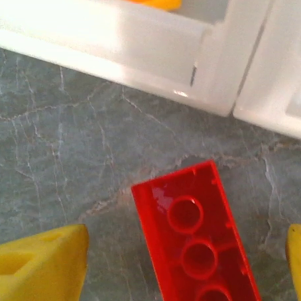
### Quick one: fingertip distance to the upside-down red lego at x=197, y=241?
4 mm

